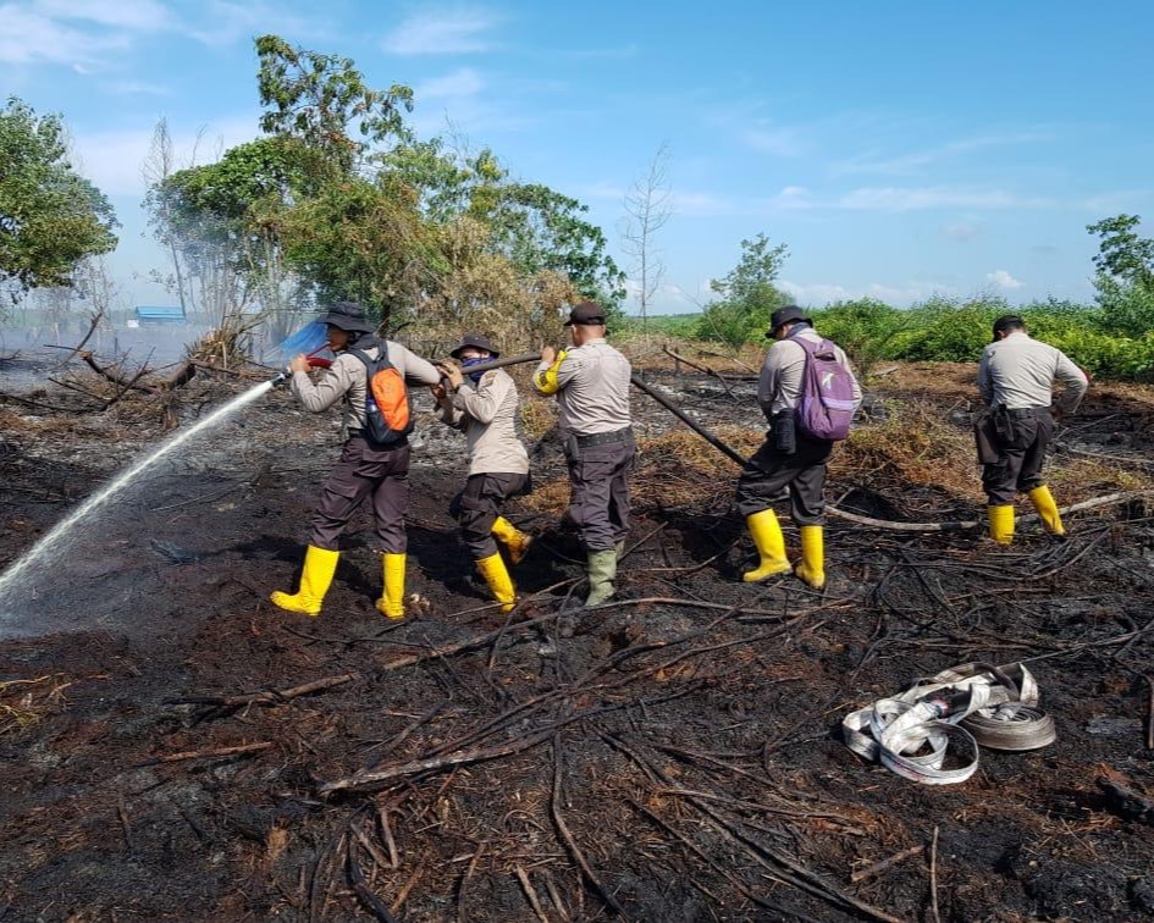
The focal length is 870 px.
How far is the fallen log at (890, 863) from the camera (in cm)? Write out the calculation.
Edges: (849, 879), (924, 849)
Physical size ≈ 27.3 cm
Apparent size = sqrt((924 - 849)^2 + (879 - 849)^2) = 81 px
Depth = focal length * physical size / apparent size = 870 * 27.3 / 81 = 293.2 cm
